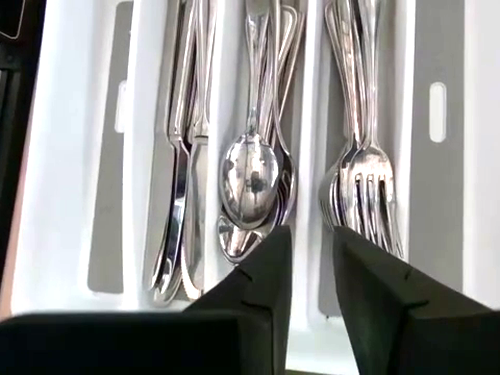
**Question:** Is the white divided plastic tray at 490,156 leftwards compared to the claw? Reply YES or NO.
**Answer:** NO

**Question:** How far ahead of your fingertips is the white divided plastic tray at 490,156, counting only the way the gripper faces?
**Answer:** To be level with the white divided plastic tray at 490,156, the gripper must still advance 10.8 cm.

